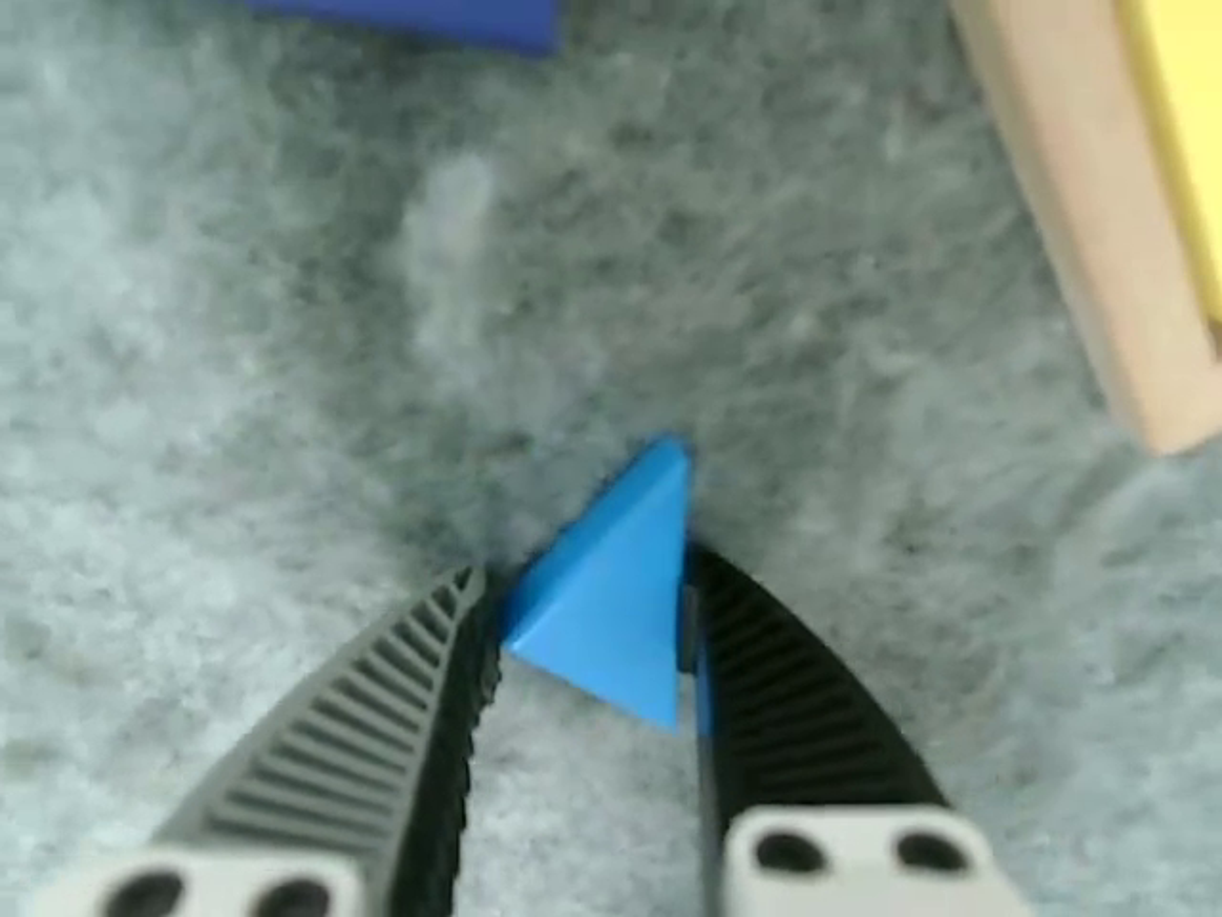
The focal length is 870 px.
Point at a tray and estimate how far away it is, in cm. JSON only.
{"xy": [1089, 230], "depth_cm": 9.2}
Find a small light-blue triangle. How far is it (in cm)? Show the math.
Location: (608, 591)
Edges: (521, 574), (683, 583)
Apparent size = √((683 - 521)² + (583 - 574)²) = 162 px
Physical size ≈ 2.1 cm
Distance from the camera = focal length × physical size / apparent size = 870 × 2.1 / 162 = 11.3 cm
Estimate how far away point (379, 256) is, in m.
0.086
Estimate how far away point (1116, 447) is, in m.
0.113
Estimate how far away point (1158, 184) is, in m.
0.090
